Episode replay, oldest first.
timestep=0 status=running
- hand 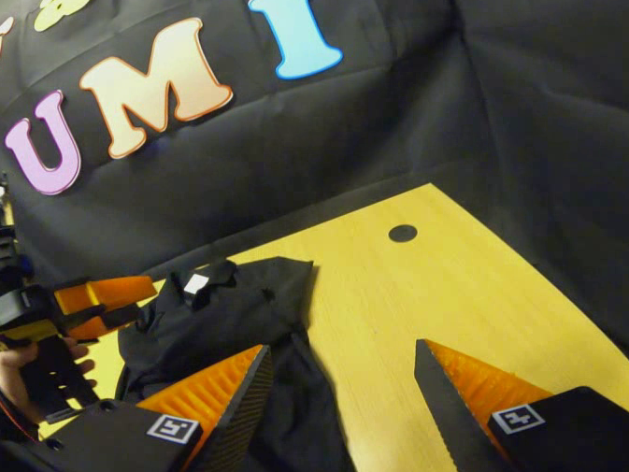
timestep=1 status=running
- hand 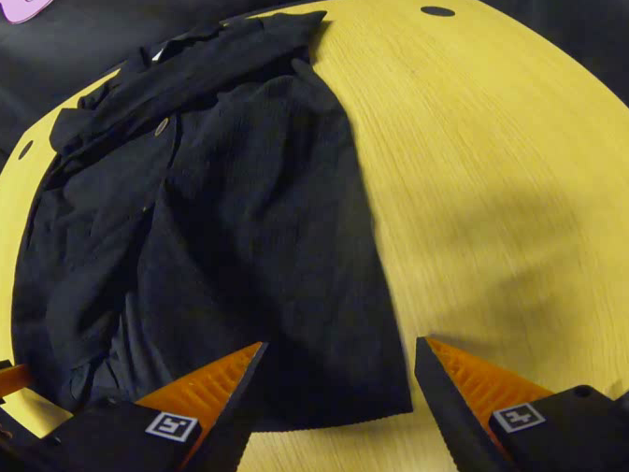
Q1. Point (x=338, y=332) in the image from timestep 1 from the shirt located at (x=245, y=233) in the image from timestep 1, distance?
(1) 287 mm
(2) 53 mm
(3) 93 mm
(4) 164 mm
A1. 3

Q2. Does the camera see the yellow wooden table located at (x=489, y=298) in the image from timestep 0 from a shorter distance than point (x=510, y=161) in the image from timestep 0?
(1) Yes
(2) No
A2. 1

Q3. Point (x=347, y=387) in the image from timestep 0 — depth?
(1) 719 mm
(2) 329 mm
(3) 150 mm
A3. 2

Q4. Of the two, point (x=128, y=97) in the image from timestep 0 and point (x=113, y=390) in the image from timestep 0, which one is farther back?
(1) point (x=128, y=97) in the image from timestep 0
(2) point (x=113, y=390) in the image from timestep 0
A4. 1

